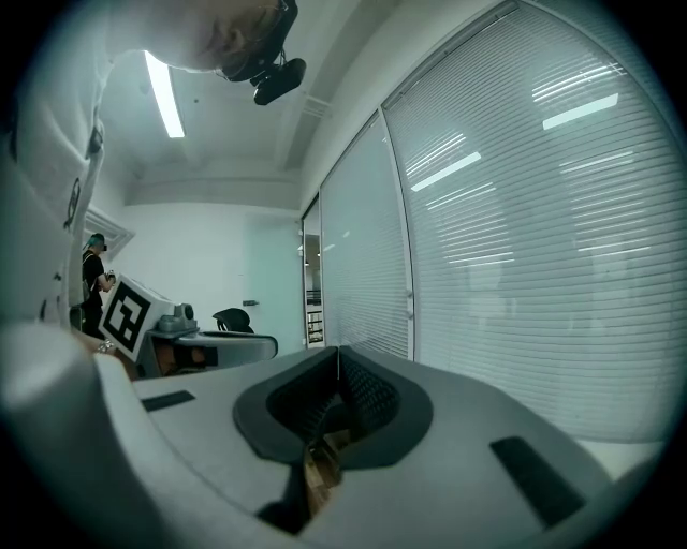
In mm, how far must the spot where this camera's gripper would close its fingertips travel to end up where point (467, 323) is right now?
575

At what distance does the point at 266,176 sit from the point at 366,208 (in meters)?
2.459

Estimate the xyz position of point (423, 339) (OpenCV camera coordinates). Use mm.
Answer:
(340, 298, 621)

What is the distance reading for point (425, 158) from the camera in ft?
1.910

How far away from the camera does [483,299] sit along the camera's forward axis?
0.421 m

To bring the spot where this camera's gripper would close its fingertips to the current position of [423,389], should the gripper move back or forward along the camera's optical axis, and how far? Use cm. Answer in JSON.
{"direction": "back", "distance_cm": 5.2}

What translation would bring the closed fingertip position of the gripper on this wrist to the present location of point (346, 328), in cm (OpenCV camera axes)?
(2.5, 40.9, 112.1)

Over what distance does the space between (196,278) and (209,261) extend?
31.2 centimetres

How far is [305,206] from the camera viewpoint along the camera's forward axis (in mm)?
2290

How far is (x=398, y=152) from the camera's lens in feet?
2.334

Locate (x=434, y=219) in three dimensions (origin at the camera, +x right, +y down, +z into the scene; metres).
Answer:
(0.359, -0.202, 0.581)

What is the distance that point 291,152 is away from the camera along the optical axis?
7.711ft

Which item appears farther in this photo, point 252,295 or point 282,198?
point 282,198

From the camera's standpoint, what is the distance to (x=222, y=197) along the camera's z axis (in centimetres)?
211.5

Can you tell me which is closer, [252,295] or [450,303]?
[450,303]

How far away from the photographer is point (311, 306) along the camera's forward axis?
2519mm

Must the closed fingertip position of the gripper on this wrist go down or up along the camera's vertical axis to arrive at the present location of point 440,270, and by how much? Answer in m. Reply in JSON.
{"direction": "up", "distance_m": 0.050}

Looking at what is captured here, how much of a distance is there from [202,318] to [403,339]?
2561mm

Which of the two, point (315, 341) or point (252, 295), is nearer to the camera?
point (252, 295)

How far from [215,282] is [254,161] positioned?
2.201 m

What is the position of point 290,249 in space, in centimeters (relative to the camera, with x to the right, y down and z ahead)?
(-85.3, -32.9, 249.3)

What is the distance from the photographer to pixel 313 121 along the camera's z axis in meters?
1.825

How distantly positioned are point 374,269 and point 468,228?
0.544 metres

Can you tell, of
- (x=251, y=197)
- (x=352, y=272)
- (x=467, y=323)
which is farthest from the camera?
(x=251, y=197)

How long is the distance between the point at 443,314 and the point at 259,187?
3028mm

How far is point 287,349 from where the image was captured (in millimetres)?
2281

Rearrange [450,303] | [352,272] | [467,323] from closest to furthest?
1. [467,323]
2. [450,303]
3. [352,272]
